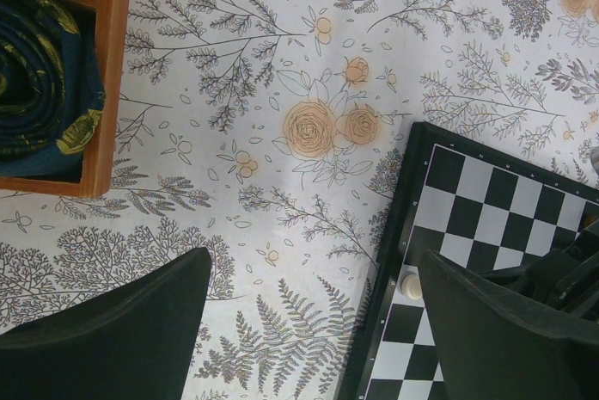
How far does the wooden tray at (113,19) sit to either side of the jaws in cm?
9.5 cm left.

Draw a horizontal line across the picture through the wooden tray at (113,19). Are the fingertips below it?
Yes.

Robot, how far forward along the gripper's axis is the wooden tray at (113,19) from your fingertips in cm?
9.6 cm.

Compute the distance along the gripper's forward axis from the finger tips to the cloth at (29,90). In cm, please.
7.2 cm.

